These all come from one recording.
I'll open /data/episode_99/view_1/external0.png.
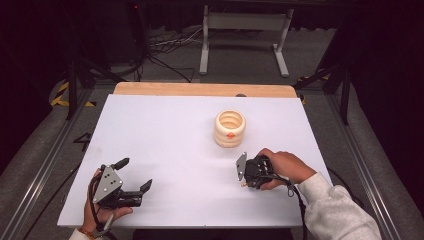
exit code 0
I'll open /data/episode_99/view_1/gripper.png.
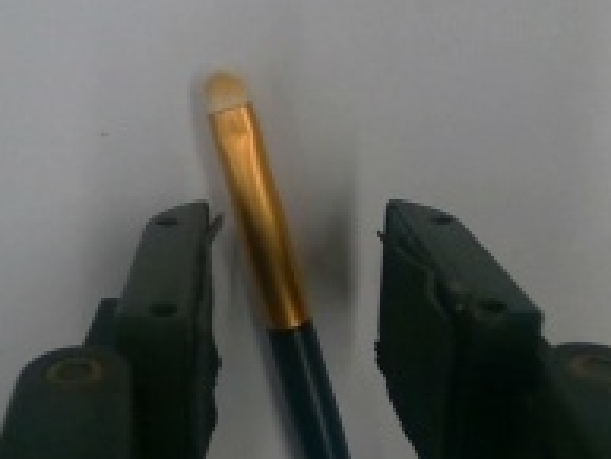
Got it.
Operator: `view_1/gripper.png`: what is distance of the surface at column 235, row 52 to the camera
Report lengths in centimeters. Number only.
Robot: 10.5
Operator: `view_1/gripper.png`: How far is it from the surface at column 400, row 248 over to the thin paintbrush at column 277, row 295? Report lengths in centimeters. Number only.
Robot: 2.6
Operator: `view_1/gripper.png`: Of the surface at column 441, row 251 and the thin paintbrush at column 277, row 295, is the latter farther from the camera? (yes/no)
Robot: yes
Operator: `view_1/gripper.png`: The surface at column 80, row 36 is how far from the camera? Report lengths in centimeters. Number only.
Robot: 9.9
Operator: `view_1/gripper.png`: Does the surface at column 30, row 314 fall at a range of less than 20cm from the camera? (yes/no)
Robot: yes
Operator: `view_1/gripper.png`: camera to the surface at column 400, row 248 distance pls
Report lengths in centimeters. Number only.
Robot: 8.9
